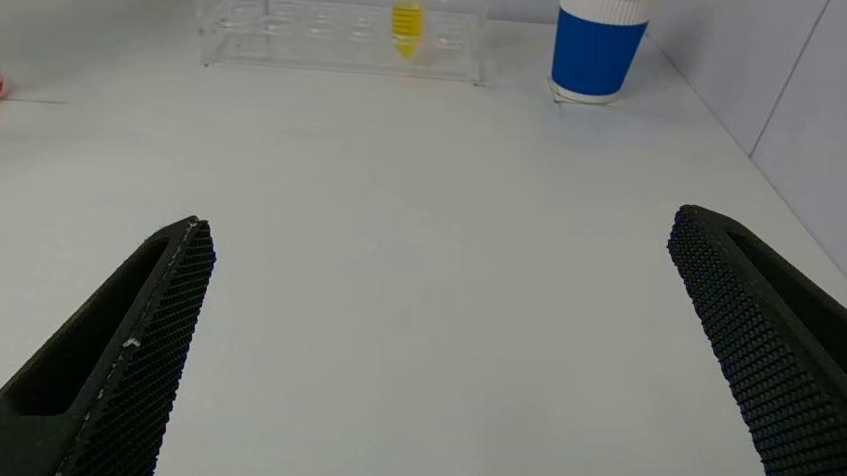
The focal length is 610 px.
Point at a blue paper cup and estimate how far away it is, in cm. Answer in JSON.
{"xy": [603, 20], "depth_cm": 45.1}
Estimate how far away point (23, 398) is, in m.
0.081
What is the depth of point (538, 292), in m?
0.316
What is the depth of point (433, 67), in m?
0.522
